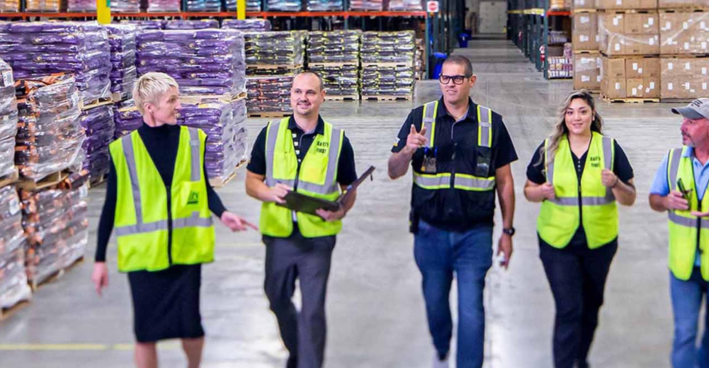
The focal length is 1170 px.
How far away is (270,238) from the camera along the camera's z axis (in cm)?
510

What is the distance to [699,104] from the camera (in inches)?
190

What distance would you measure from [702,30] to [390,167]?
15822 mm

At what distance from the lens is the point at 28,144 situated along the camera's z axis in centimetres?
751

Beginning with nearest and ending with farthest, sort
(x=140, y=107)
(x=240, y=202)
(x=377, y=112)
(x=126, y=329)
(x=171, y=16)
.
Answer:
(x=140, y=107) → (x=126, y=329) → (x=240, y=202) → (x=377, y=112) → (x=171, y=16)

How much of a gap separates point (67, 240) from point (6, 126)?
1155 mm

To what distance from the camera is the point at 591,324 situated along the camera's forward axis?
5.38 meters

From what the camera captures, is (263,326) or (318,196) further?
(263,326)

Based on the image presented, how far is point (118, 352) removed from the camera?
6.18 metres

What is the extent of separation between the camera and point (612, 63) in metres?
20.1

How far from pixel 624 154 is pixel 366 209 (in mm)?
5607

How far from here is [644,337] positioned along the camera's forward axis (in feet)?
20.7

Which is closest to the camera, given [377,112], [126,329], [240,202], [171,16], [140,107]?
[140,107]

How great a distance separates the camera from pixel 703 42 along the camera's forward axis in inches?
773

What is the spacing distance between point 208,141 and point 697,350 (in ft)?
22.4

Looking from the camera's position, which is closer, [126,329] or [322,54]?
[126,329]

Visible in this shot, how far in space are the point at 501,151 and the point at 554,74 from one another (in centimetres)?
2147

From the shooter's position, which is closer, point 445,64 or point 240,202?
point 445,64

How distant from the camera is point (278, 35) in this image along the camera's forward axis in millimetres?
19100

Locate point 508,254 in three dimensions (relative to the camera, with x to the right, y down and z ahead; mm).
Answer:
(666, 305, 5043)

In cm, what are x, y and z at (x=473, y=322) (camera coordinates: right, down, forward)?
(50, 58, 489)

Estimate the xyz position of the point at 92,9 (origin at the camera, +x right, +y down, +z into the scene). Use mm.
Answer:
(-5296, -3548, 24083)

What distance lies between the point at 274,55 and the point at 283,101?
0.76 m
